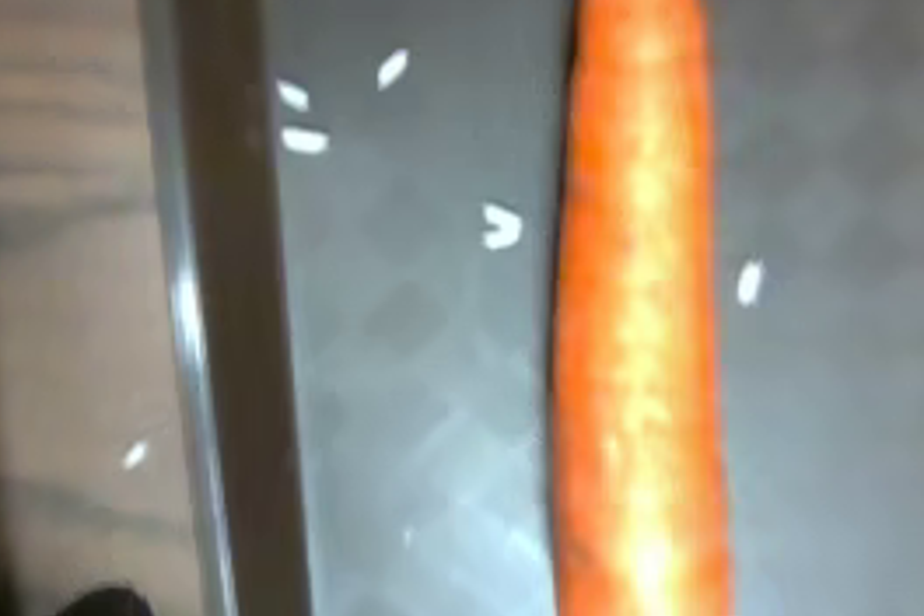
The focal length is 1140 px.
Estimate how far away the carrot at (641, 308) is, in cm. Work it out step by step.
True size: about 2.5 cm
Endpoints: (558, 308), (715, 308)
Size in pixels = 715 - 558 = 157 px
Distance = focal length * true size / size in pixels = 1140 * 2.5 / 157 = 18.2 cm
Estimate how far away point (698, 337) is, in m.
0.180
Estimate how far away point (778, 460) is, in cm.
20.8
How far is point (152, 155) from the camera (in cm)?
18.1
